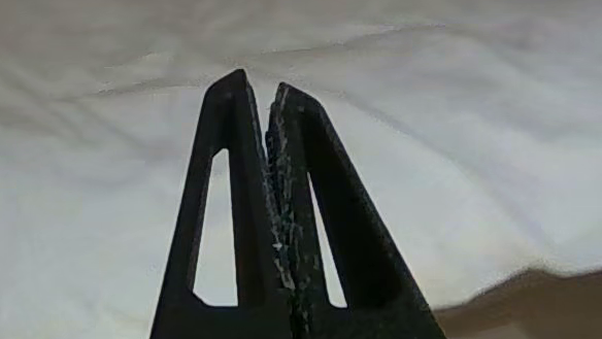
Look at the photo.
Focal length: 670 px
the duvet @ <18, 19> distance from lens ... 641 mm
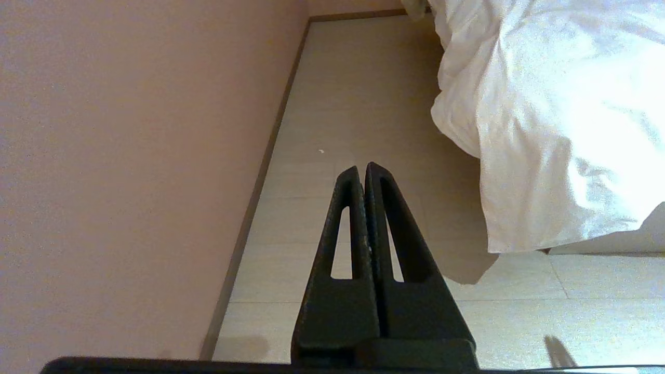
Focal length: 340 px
the spot at <93, 351> distance from lens ... 465 mm
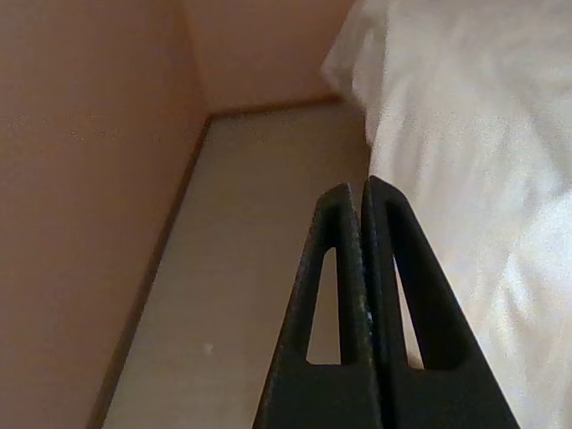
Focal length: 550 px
the spot at <25, 354> distance from lens ... 901 mm
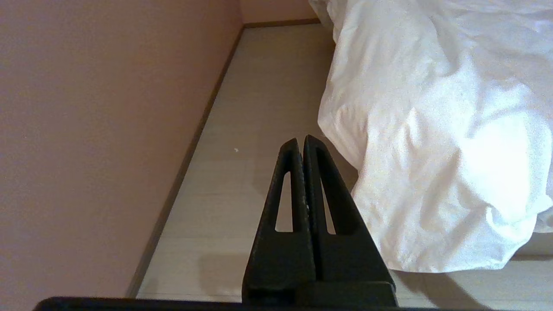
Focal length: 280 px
the spot at <159, 24> distance from lens ... 982 mm
